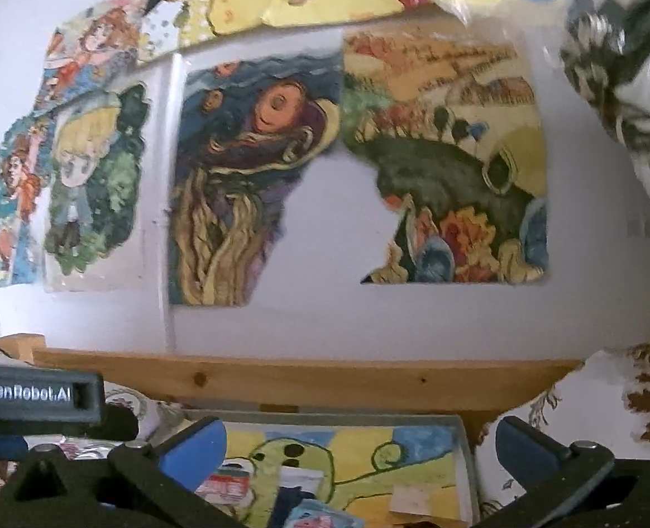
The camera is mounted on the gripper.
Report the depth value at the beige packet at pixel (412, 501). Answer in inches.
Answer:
12.1
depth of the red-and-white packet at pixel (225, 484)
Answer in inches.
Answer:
14.1
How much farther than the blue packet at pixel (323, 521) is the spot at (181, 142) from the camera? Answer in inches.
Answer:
11.5
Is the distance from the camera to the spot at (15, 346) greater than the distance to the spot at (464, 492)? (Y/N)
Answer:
Y
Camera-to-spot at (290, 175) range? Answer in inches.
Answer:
22.1
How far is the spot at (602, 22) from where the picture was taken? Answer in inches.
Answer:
9.4
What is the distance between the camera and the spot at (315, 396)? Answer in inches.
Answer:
18.8
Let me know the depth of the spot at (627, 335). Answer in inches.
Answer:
17.5
